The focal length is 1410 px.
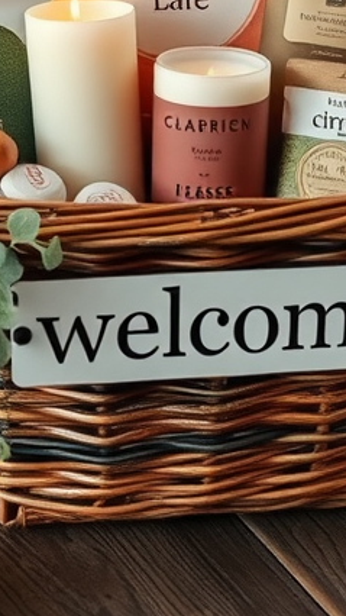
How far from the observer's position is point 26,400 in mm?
803

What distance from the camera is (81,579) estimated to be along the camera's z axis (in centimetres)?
82

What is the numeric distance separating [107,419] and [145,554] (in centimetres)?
9

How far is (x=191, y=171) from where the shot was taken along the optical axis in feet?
2.77

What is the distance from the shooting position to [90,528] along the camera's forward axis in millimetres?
858

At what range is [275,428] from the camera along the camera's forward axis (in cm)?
83

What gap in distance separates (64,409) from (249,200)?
0.16m

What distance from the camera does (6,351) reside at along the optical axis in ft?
2.47

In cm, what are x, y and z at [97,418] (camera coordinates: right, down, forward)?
(-4, 6, 80)

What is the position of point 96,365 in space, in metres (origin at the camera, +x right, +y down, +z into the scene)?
(-0.04, 0.03, 0.78)

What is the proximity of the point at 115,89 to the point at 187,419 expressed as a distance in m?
0.21

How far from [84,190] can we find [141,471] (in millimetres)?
167

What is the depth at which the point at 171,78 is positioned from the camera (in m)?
0.82

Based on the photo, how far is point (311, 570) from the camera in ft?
2.68

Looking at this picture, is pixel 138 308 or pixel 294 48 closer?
pixel 138 308

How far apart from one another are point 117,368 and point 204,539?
0.13 meters

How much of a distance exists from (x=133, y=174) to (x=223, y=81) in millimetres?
112

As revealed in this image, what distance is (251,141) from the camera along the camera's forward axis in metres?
0.84

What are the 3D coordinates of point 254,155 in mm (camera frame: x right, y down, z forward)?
(49, -92, 849)

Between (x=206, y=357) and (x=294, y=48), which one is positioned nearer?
(x=206, y=357)
